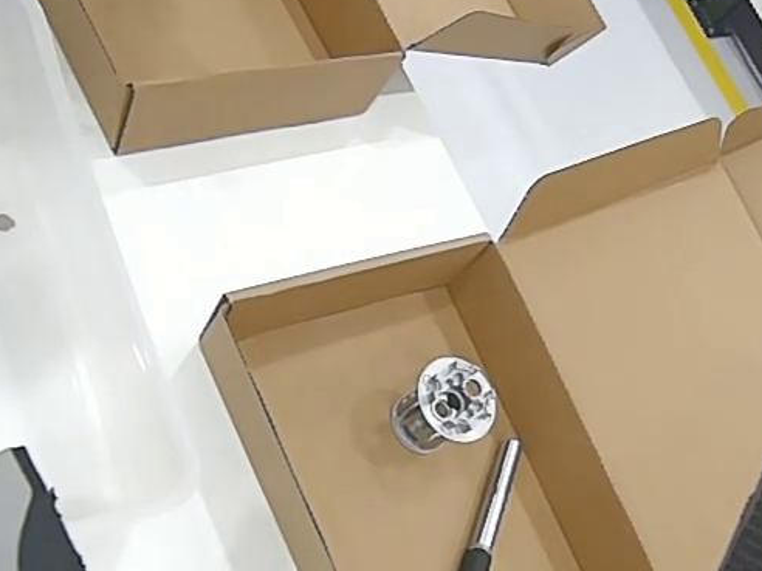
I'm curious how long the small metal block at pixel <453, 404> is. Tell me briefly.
Roughly 72mm at its longest.
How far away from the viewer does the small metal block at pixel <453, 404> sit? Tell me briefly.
Maybe 474mm.
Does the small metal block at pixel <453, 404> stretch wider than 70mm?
No
